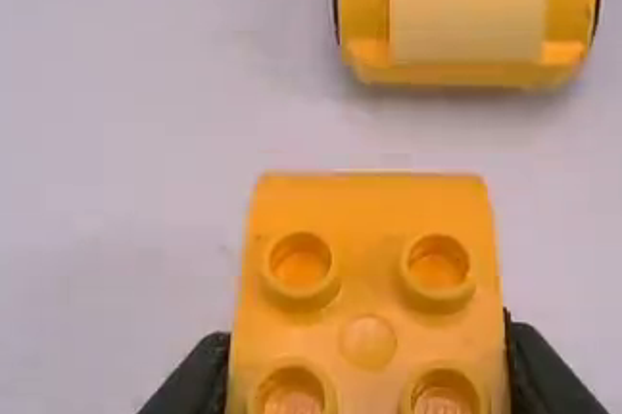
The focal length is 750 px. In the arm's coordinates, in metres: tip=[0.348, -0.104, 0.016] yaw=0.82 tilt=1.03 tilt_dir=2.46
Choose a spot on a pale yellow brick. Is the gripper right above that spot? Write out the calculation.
Pale yellow brick: pixel (467, 16)
Spot straight below the gripper: (369, 370)
Offset right in the image ~ 0.018 m
Offset up in the image ~ 0.076 m
Image right, in the arm's axes = (cos(yaw), sin(yaw)) = (cos(0.82), sin(0.82)) = (0.682, 0.731)
Image up, in the arm's axes = (-sin(yaw), cos(yaw)) = (-0.731, 0.682)
Move = offset right * image right + offset up * image up = 0.018 * (0.682, 0.731) + 0.076 * (-0.731, 0.682) = (-0.043, 0.065) m
Goal = tip + move = (0.348, -0.104) + (-0.043, 0.065) = (0.305, -0.039) m
Distance to move = sqrt((-0.043)**2 + 0.065**2) = 0.078 m
Lined up (within 0.02 m)? 0.078 >= 0.02, so no
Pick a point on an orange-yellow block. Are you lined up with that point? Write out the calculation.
Orange-yellow block: pixel (369, 265)
Spot straight below the gripper: (369, 370)
Offset right in the image ~ 0.002 m
Offset up in the image ~ 0.010 m
Image right, in the arm's axes = (cos(yaw), sin(yaw)) = (cos(0.82), sin(0.82)) = (0.682, 0.731)
Image up, in the arm's axes = (-sin(yaw), cos(yaw)) = (-0.731, 0.682)
Move = offset right * image right + offset up * image up = 0.002 * (0.682, 0.731) + 0.010 * (-0.731, 0.682) = (-0.006, 0.008) m
Goal = tip + move = (0.348, -0.104) + (-0.006, 0.008) = (0.342, -0.096) m
Distance to move = sqrt((-0.006)**2 + 0.008**2) = 0.010 m
Lined up (within 0.02 m)? 0.010 < 0.02, so yes
